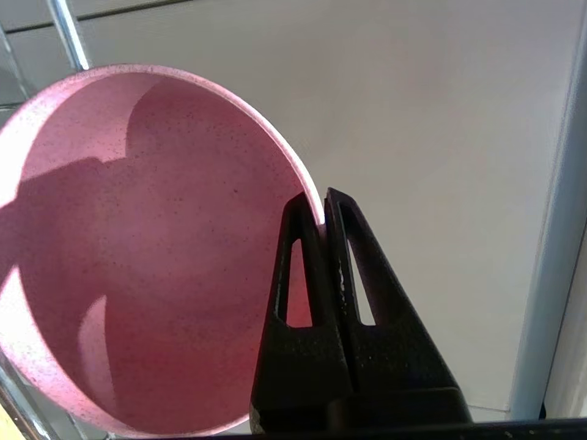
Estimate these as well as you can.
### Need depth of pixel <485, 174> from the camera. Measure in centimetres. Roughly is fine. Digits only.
22

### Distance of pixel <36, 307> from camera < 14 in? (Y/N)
Y

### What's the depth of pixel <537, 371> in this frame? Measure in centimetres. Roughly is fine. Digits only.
29

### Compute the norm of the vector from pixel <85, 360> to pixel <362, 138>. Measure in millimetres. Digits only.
180

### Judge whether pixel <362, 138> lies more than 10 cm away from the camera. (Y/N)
Y

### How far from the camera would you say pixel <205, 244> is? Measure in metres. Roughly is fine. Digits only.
0.17

